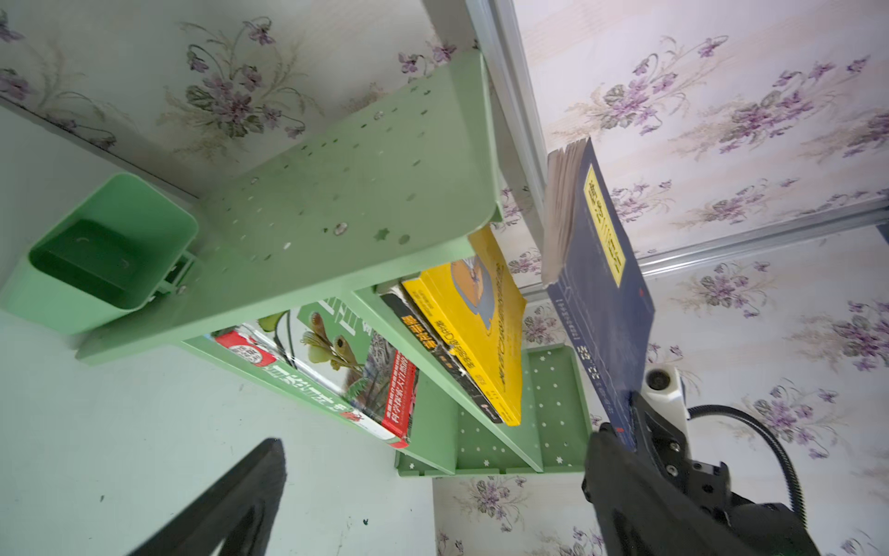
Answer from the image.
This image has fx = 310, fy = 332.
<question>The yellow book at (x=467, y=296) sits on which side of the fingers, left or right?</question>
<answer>Looks like right.</answer>
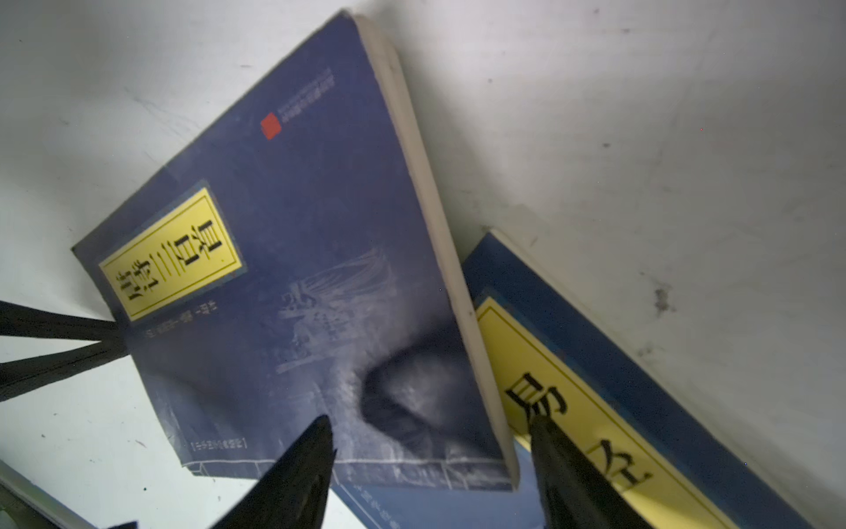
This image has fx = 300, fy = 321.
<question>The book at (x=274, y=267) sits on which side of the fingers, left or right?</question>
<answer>Looks like left.</answer>
